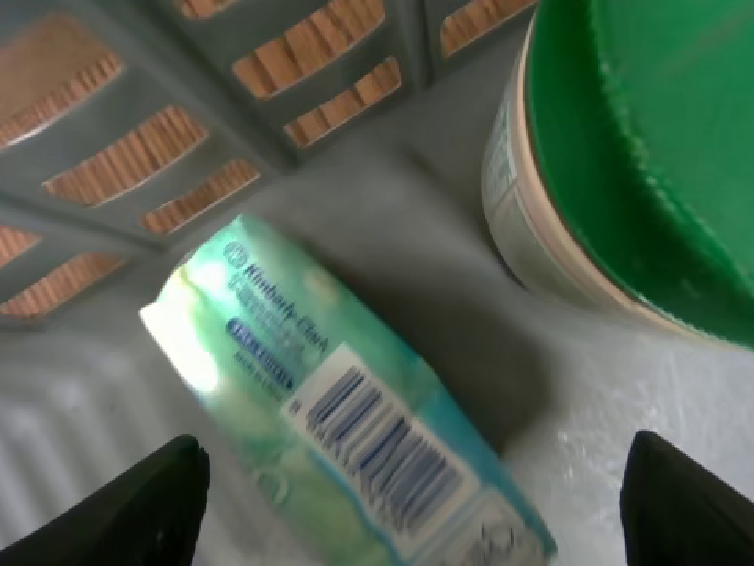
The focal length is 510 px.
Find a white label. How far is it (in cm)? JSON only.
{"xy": [413, 481], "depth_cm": 8.1}
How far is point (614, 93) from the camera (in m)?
0.04
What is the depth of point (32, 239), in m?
0.09
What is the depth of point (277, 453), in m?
0.08
